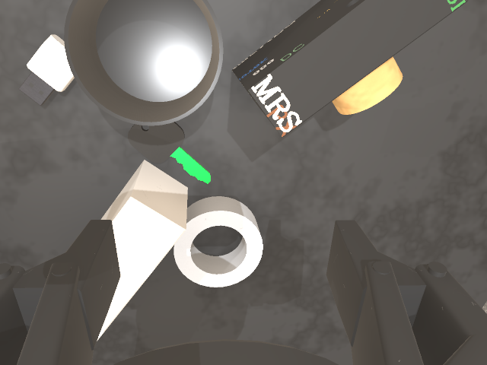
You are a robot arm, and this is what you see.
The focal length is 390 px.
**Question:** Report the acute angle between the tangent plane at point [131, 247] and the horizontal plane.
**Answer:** 0 degrees

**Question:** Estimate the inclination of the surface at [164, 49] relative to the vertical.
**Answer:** 90 degrees

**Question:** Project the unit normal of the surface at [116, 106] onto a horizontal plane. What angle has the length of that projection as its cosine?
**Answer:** 1 degree

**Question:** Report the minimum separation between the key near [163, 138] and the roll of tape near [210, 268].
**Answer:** 0.9 cm

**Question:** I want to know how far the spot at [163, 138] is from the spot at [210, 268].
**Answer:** 8.1 cm

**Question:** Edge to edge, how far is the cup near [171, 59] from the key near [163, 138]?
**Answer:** 0.4 cm

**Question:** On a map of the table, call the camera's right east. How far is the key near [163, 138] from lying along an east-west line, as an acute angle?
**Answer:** 46 degrees

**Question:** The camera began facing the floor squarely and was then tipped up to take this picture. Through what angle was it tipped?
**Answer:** 23 degrees

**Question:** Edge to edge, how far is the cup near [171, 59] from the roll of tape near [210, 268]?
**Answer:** 5.8 cm

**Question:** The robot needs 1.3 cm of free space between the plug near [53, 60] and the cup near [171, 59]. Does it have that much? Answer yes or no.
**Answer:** no

